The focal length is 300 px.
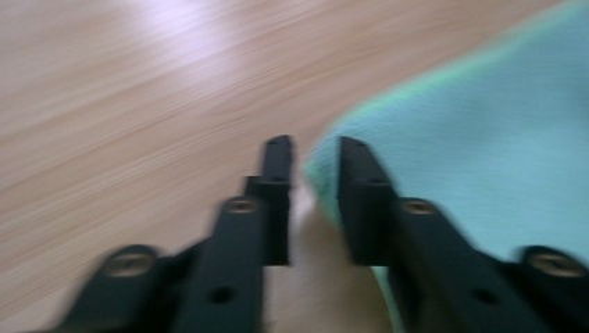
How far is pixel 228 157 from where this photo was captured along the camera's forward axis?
0.167 meters

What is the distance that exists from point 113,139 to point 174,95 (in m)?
0.044

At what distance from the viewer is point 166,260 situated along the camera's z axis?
6.4cm

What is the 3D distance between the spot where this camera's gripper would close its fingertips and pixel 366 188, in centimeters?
3.3

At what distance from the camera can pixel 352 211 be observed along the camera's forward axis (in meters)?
0.086

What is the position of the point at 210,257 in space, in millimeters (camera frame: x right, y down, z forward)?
(-17, 18, 60)

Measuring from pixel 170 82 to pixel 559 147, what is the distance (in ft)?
0.791

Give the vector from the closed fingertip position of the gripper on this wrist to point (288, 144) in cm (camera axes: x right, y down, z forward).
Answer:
(-0.7, -0.3, -0.3)

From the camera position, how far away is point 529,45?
0.634 ft

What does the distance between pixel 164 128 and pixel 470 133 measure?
0.177 metres

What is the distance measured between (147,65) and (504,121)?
0.229 m

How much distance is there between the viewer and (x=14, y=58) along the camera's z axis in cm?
19.9

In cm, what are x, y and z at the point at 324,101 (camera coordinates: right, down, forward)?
(1.9, -4.1, 19.1)

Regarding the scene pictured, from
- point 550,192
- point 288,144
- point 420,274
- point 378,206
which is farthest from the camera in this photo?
point 550,192

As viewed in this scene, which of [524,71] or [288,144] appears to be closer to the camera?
[288,144]

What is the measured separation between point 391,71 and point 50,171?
0.214 metres

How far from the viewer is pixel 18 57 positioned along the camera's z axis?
7.86 inches

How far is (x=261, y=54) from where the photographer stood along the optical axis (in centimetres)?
21.1

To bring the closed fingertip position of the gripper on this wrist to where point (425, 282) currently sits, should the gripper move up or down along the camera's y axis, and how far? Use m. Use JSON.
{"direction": "down", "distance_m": 0.027}

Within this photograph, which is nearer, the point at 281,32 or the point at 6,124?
the point at 6,124

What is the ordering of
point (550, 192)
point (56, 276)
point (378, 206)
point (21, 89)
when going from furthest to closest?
point (21, 89)
point (550, 192)
point (56, 276)
point (378, 206)

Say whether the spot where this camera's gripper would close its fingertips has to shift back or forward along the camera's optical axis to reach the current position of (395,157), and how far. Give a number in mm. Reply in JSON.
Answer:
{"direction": "forward", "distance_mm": 48}

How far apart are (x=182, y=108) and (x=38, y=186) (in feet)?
0.275

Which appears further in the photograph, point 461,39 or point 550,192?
point 461,39

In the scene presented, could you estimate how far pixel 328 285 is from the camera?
0.136m

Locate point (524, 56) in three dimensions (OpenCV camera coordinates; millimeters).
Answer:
(147, -71, 191)

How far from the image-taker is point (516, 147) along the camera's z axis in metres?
0.174
